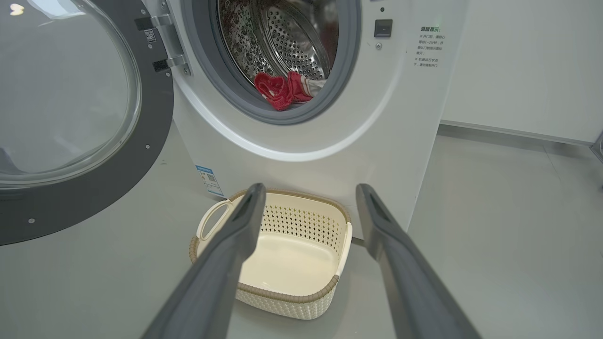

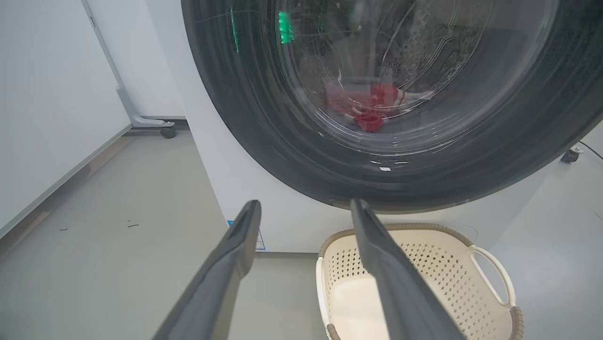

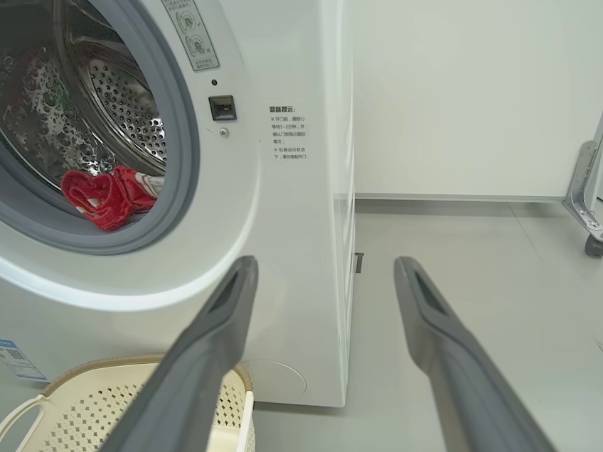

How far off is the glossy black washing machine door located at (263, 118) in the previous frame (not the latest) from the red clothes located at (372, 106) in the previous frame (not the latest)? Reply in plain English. Roughly 0.183 meters in a straight line.
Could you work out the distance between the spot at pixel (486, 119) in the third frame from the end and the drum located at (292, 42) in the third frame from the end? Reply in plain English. It's about 0.693 meters.
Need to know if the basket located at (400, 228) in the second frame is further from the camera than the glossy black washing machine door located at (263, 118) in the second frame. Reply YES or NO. YES
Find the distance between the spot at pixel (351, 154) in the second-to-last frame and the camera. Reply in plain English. Maybe 0.317 meters.
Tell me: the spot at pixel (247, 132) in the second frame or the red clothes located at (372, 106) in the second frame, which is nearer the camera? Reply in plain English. I'd say the spot at pixel (247, 132) in the second frame.
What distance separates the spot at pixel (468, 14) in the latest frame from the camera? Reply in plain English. Estimated at 0.666 meters.
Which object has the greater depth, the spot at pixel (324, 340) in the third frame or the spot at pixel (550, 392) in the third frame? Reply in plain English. I think the spot at pixel (550, 392) in the third frame.
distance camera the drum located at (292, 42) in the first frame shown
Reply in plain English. Looks like 0.656 meters.
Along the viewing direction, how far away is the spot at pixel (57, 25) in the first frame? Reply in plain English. Roughly 0.267 meters from the viewpoint.
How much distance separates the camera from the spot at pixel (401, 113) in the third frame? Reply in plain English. 0.802 meters, roughly.
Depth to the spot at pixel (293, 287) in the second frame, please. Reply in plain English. Around 0.457 meters.
